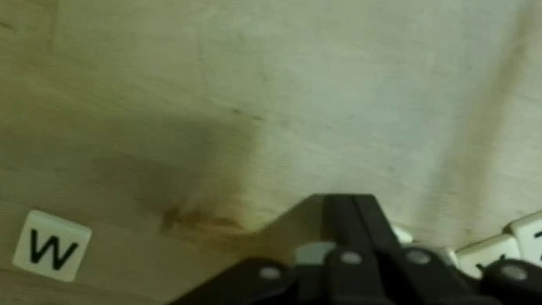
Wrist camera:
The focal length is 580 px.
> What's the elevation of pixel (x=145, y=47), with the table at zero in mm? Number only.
0
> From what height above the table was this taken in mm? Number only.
153
